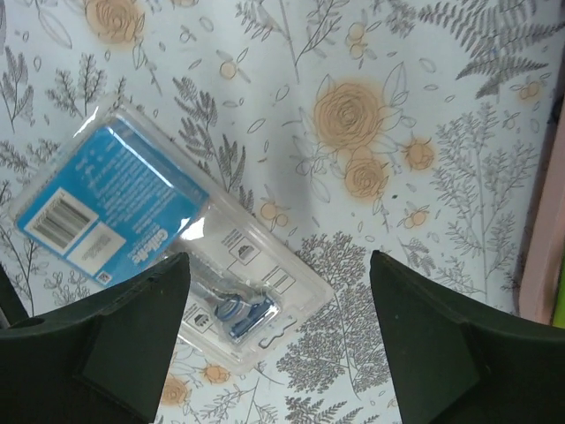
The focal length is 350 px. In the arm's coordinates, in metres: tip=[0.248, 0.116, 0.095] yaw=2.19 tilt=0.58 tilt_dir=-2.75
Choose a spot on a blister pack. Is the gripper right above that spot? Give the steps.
Blister pack: at (120, 200)
Going straight down, the gripper lands at: (262, 206)
Offset right in the image ≈ -0.082 m
Offset up in the image ≈ 0.013 m
Image right, in the arm's axes = (cos(yaw), sin(yaw)) = (cos(2.19), sin(2.19)) = (-0.580, 0.814)
Image up, in the arm's axes = (-sin(yaw), cos(yaw)) = (-0.814, -0.580)
Move = offset right × image right + offset up × image up = -0.082 × (-0.580, 0.814) + 0.013 × (-0.814, -0.580) = (0.037, -0.074) m
Target = tip + move = (0.248, 0.116) + (0.037, -0.074) = (0.285, 0.042) m
Distance to move = √(0.037² + (-0.074)²) = 0.083 m
Lined up (within 0.02 m)? 0.083 ≥ 0.02, so no
